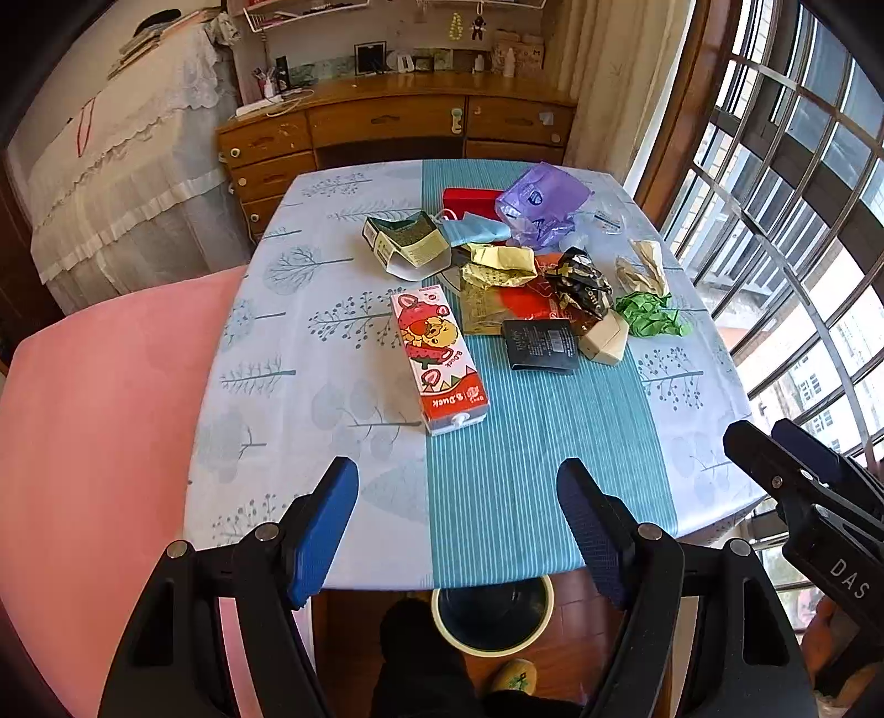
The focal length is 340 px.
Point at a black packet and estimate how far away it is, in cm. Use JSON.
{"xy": [540, 346], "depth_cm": 32.5}
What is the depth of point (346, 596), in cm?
70.9
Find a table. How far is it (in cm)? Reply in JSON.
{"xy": [288, 354], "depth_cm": 33.3}
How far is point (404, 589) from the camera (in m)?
0.231
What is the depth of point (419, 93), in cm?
74.5
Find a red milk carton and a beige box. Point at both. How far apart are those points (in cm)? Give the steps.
Red milk carton: at (440, 357), depth ≈ 29.1 cm
Beige box: at (605, 340), depth ≈ 32.8 cm
Difference across the image ≈ 17.2 cm
Depth difference = 32.8 − 29.1 = 3.7 cm
Distance = √(difference across the image² + depth difference²) = √(17.2² + 3.7²) = 17.6 cm
